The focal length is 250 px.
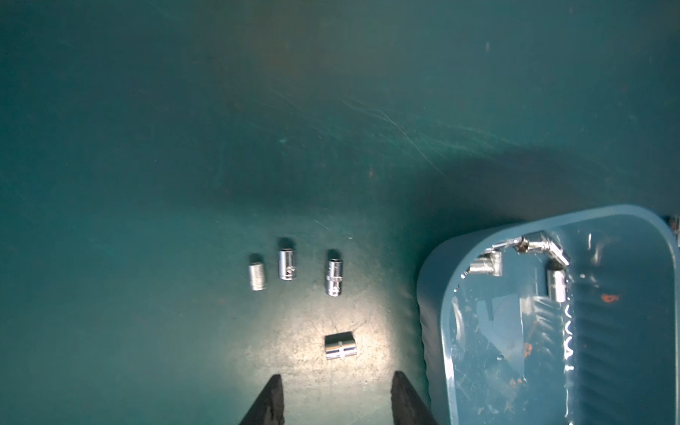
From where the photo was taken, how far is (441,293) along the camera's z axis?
147 mm

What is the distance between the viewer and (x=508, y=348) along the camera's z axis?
0.712ft

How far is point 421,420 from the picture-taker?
0.213 ft

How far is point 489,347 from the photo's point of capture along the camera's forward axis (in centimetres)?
21.5

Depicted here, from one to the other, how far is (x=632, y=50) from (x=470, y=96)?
0.477ft

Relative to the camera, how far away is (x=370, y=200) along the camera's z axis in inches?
7.85

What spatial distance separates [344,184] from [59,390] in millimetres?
264

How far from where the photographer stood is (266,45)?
186mm

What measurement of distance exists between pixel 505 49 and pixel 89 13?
301mm

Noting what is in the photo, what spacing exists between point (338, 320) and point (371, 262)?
0.052 metres

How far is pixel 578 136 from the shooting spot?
0.707 ft

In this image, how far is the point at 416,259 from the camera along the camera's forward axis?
20.5 centimetres

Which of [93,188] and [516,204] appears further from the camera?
[516,204]

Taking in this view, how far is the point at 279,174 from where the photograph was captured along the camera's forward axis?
191mm

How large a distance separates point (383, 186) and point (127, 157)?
0.188 m

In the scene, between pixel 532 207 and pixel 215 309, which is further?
pixel 532 207

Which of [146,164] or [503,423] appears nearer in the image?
[146,164]

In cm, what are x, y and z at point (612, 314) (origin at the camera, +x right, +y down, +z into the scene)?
(21.0, 7.4, 19.0)

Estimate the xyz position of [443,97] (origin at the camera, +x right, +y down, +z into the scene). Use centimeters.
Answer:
(8.2, -8.4, 20.2)

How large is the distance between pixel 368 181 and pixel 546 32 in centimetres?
18.2

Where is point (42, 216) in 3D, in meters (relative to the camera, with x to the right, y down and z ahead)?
(-0.211, 0.002, 0.176)
